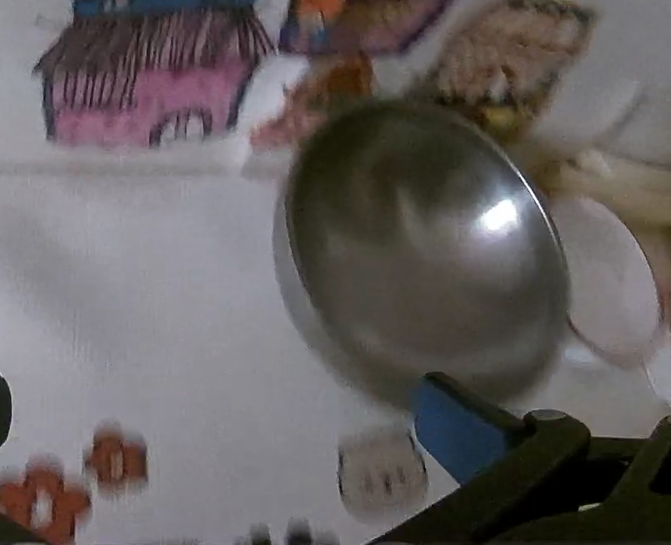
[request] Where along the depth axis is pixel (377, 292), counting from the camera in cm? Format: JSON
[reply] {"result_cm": 23.4}
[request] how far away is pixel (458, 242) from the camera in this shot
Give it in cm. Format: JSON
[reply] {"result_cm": 25.9}
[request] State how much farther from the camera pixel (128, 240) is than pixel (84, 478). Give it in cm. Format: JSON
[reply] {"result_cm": 4.1}
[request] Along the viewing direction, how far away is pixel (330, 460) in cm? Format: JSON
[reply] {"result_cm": 23.1}
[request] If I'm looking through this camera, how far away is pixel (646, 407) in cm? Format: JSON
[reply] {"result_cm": 31.9}
